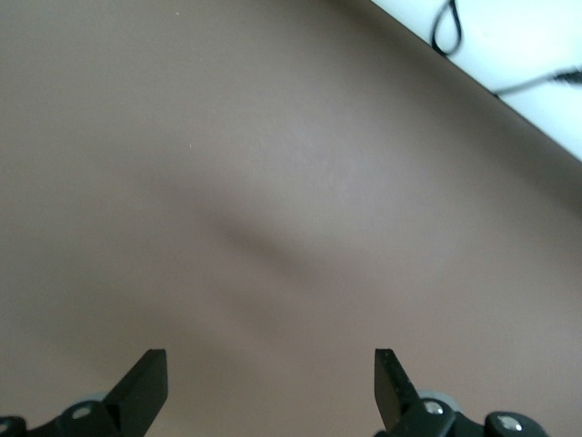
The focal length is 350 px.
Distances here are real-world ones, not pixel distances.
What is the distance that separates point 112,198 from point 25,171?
12.2 centimetres

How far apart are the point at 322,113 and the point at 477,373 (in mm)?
431

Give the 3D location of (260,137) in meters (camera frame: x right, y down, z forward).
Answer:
(-0.044, -0.112, 0.469)

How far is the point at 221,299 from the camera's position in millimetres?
497

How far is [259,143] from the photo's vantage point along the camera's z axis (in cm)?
47.0

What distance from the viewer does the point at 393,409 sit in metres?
0.121

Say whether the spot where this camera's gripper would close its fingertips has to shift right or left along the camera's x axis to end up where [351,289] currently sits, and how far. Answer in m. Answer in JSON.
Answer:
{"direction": "right", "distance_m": 0.091}

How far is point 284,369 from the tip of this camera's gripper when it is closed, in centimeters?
37.5

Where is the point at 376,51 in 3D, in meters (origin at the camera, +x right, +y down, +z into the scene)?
(0.107, -0.221, 0.453)

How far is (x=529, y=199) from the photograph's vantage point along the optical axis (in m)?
0.474

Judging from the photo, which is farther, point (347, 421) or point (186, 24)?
point (347, 421)

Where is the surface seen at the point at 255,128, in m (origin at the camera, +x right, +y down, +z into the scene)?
(-0.051, -0.124, 0.468)

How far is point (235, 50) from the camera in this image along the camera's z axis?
1.492 feet

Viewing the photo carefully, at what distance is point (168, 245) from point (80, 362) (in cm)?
22.0

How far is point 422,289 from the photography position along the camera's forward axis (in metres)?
0.492

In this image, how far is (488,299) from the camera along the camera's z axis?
0.493 m

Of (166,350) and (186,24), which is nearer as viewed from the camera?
(186,24)

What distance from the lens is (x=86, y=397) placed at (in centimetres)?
51.3

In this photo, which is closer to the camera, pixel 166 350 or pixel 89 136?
pixel 89 136

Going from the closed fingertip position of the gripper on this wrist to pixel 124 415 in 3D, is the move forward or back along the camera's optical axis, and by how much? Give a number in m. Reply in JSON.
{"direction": "back", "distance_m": 0.050}

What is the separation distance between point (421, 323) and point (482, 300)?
91mm

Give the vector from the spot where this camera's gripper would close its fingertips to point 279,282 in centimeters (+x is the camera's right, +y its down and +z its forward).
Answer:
(-1.0, 2.2, 32.9)

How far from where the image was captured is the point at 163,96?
18.23 inches

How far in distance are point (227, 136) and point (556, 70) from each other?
0.432 m

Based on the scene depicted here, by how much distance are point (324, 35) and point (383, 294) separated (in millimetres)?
355
